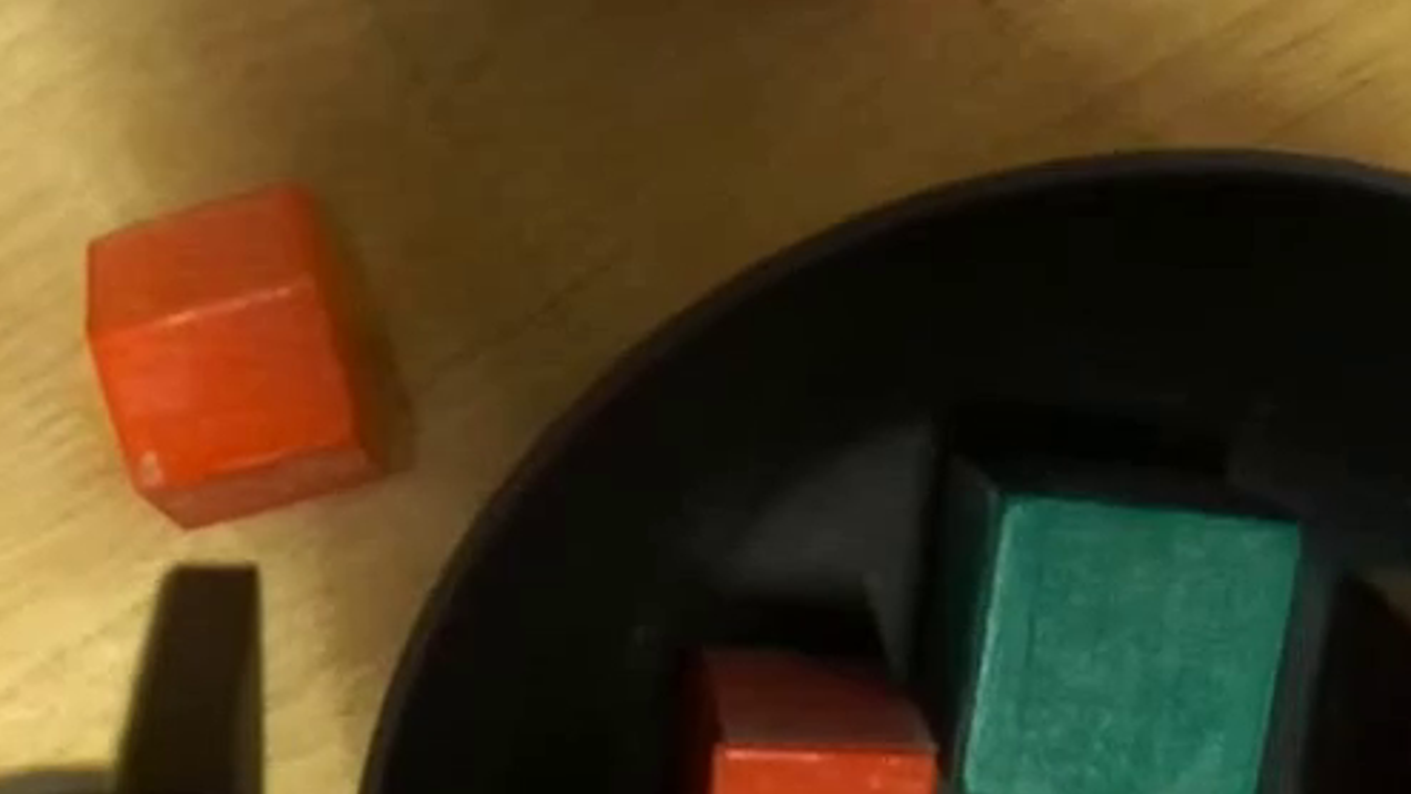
If the orange block @ (218, 321) is dragged toward the green block @ (1106, 601), which side of the orange block @ (218, 321) trails, right or left?
Answer: left
In a mirrored copy of this image, which would be further right, the green block @ (1106, 601) or the orange block @ (218, 321)?
Answer: the orange block
If this photo were printed and then turned round through a full circle, which side would the bowl @ (1309, 329) be on, left or right?
Answer: right
Which side of the photo, top or bottom, should a crop start from so that the orange block @ (218, 321) disappears before the green block @ (1106, 601)?
Answer: top
Which side of the frame should the arm head for if it wants to avoid the bowl @ (1309, 329): left or right?
Answer: left
